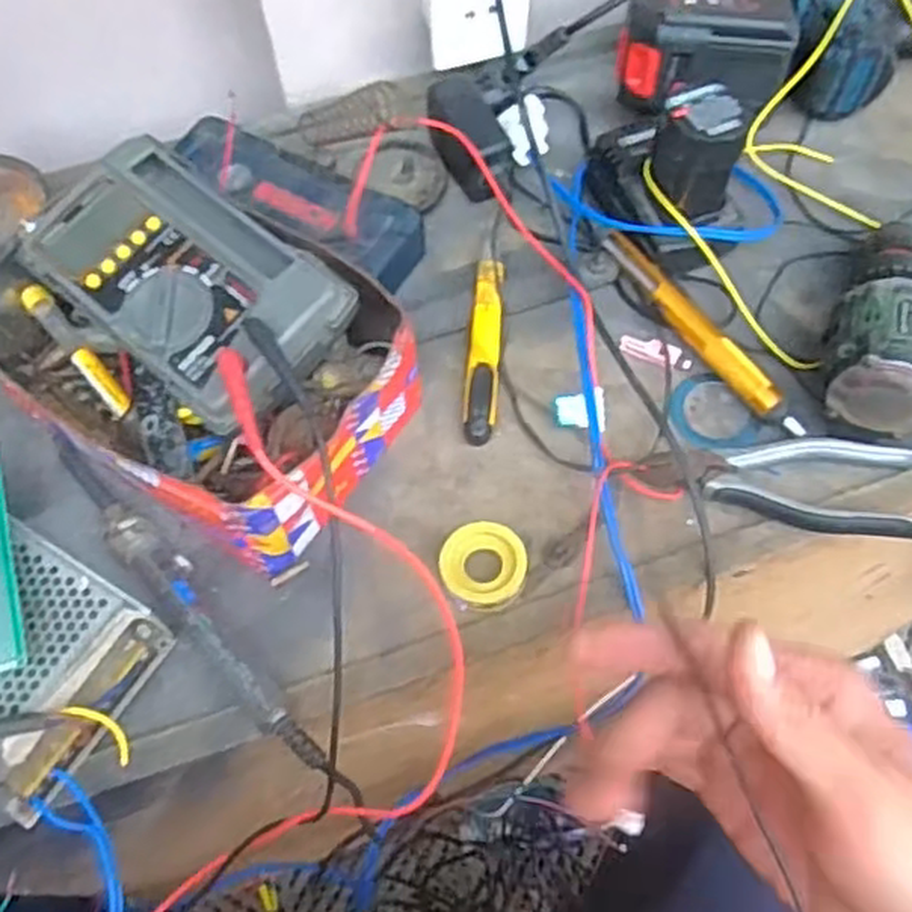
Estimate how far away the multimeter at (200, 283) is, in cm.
46.2
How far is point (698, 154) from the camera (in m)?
0.51
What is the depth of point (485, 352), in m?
0.53
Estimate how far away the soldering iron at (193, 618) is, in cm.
47.2
